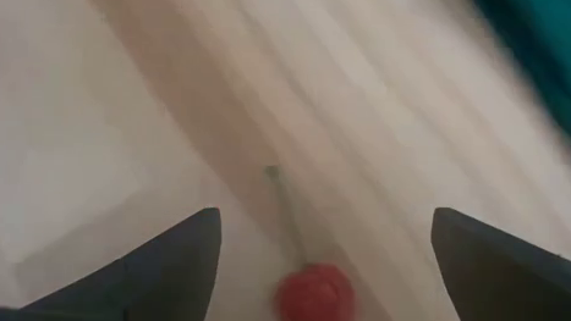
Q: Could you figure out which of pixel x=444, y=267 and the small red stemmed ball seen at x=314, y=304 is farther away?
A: the small red stemmed ball seen at x=314, y=304
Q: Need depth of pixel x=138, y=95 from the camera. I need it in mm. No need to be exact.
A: 148 millimetres
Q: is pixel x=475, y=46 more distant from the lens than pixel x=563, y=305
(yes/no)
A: yes
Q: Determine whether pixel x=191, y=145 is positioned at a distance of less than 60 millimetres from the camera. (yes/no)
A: no
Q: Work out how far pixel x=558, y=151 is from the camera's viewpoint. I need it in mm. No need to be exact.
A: 195 millimetres
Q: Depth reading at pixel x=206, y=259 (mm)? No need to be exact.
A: 93 millimetres
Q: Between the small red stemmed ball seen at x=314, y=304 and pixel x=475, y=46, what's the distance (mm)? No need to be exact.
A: 159 millimetres
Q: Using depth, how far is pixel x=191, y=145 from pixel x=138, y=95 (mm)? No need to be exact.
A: 27 millimetres
